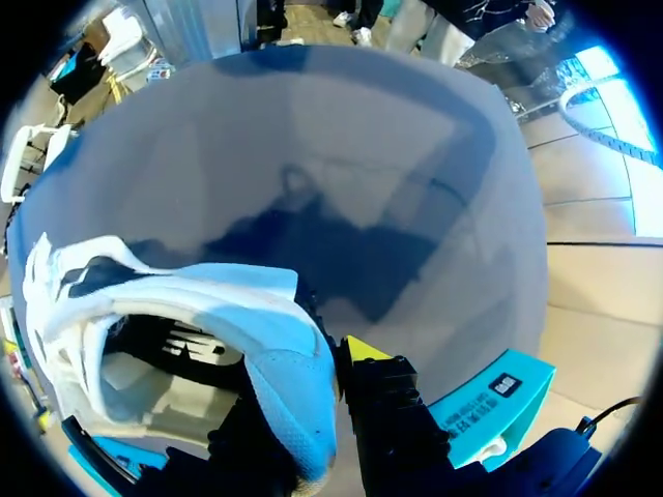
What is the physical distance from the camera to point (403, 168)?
26.3cm

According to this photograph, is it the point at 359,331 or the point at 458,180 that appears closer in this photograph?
the point at 359,331

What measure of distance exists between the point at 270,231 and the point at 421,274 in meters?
0.195

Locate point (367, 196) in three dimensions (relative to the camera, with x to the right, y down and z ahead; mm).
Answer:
(45, -68, 253)

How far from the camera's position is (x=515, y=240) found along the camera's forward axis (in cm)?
32.6

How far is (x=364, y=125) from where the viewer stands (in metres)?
0.251

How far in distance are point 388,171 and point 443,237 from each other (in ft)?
0.394

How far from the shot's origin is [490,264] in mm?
305

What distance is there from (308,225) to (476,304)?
297mm

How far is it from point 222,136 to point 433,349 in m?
0.409

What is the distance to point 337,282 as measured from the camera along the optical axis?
24.7cm

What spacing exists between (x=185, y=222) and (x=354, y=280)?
208mm

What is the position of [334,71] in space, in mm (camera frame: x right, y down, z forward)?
(7, -268, 241)

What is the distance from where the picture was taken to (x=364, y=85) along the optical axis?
251mm

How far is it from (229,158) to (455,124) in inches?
14.26

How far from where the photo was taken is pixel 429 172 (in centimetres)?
27.3

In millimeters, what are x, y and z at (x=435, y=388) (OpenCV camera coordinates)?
(179, 229, 287)

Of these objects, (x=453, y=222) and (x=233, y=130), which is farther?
(x=453, y=222)

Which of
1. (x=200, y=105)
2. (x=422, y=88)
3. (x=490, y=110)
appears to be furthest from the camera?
(x=490, y=110)

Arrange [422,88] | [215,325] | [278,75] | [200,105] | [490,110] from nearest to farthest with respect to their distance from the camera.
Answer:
[215,325] < [200,105] < [278,75] < [422,88] < [490,110]

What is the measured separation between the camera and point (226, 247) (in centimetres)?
22.0

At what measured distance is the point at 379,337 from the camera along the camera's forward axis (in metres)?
0.260

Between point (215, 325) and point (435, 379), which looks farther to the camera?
point (435, 379)
